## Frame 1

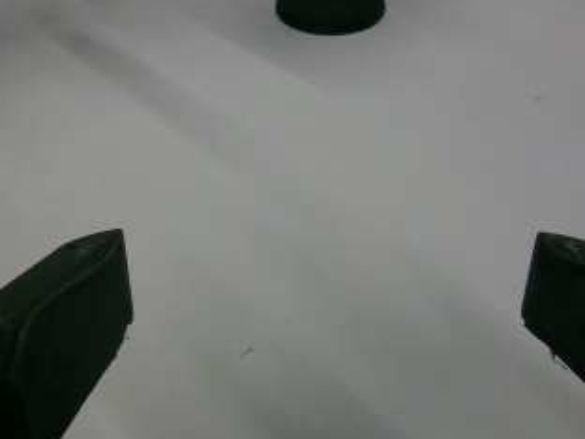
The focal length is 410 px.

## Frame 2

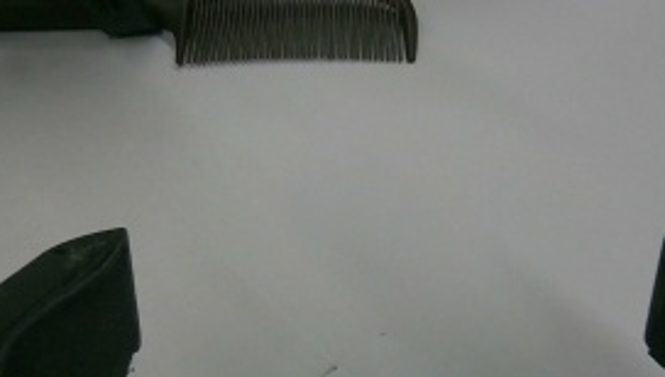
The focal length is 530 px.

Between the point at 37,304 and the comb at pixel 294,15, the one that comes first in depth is the point at 37,304.
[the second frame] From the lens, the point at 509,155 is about 20 centimeters away.
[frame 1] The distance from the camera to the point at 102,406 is 14 centimeters.
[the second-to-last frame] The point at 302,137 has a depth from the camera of 22 centimeters.
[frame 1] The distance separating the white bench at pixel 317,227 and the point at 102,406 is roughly 11 centimeters.
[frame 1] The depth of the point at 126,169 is 21 centimeters.
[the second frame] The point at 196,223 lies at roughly 18 centimeters from the camera.
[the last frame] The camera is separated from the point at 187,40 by 24 centimeters.
